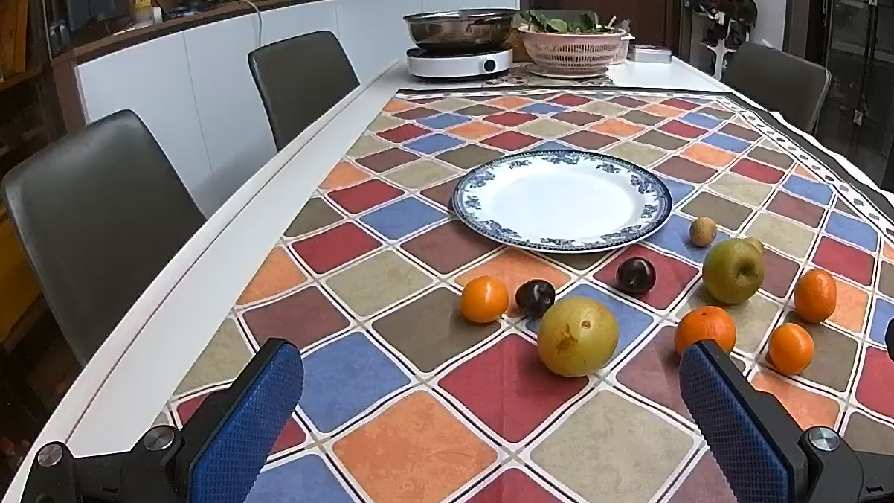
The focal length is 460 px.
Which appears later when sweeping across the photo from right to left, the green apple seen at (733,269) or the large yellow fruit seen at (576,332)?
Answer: the large yellow fruit
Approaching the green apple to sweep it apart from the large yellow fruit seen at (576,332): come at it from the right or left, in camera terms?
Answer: left
